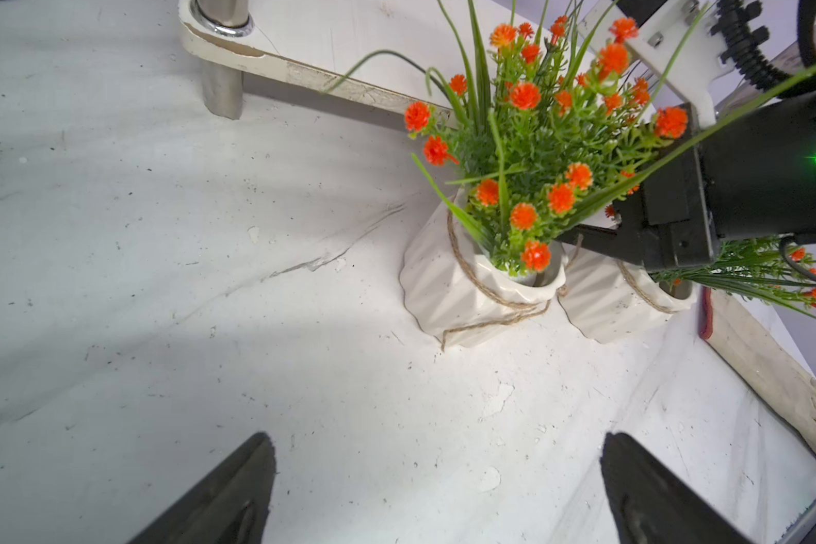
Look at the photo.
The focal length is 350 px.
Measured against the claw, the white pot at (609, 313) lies right.
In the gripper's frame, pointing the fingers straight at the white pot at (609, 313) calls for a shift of 13.8 cm right and 8.4 cm down.
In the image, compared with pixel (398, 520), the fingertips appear higher.
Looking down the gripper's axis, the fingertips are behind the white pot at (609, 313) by 17.8 cm.
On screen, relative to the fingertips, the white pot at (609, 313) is higher.
